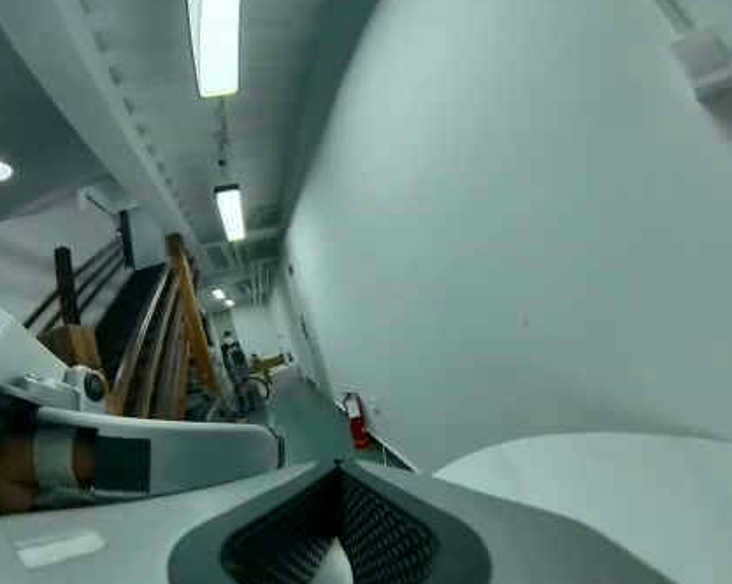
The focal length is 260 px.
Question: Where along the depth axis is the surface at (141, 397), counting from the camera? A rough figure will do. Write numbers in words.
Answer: Ninety-three centimetres

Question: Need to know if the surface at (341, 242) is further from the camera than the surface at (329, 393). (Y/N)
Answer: N

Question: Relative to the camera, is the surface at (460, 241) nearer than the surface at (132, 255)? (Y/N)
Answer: Y

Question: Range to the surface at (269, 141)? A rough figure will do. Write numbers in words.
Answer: One hundred ninety-eight centimetres

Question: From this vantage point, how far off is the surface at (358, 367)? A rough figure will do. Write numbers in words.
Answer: One hundred eighty-two centimetres

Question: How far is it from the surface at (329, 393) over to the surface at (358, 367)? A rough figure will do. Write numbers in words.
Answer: One hundred thirty-eight centimetres

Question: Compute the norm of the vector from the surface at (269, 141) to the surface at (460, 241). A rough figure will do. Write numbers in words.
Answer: One hundred ninety-three centimetres

